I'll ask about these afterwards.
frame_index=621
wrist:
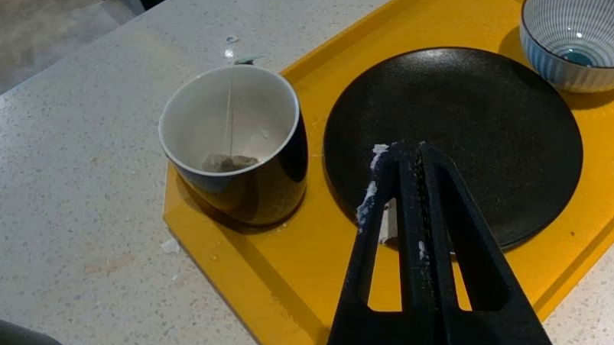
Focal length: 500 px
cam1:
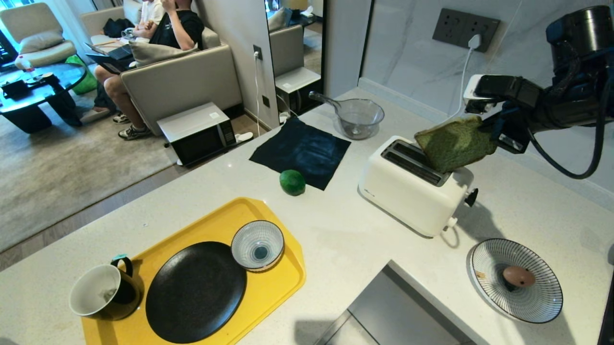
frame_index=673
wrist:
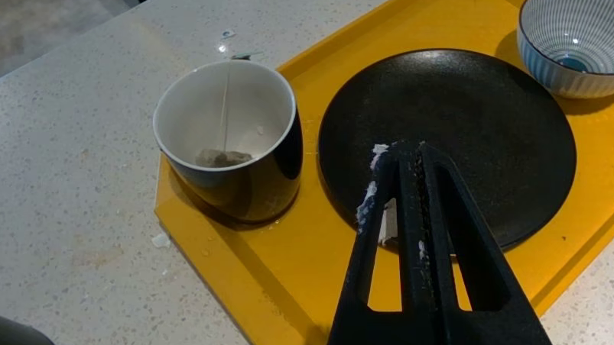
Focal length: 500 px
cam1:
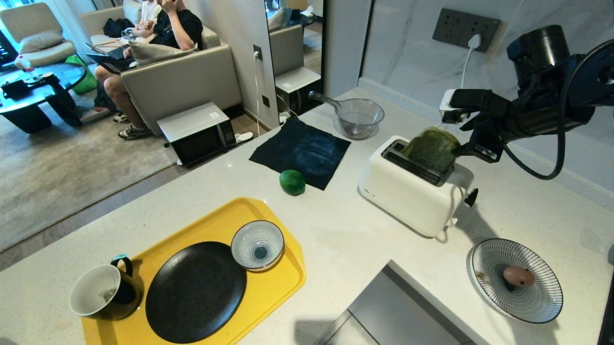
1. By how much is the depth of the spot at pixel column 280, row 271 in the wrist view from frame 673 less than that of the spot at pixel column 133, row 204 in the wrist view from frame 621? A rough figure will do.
61 millimeters.
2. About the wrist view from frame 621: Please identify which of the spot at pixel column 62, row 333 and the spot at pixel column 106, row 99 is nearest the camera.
The spot at pixel column 62, row 333.
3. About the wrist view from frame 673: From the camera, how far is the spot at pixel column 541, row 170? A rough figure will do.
368 millimeters.
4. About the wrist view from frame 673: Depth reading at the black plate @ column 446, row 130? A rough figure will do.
404 millimeters.
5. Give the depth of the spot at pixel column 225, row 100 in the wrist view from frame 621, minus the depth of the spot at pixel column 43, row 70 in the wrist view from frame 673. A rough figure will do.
-148 millimeters.
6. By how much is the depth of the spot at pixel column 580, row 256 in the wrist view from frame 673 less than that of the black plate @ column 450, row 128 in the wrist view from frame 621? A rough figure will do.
68 millimeters.
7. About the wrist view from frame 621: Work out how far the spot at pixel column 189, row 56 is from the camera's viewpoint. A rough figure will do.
510 millimeters.
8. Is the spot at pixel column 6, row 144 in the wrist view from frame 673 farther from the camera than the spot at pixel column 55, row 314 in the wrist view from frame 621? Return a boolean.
True
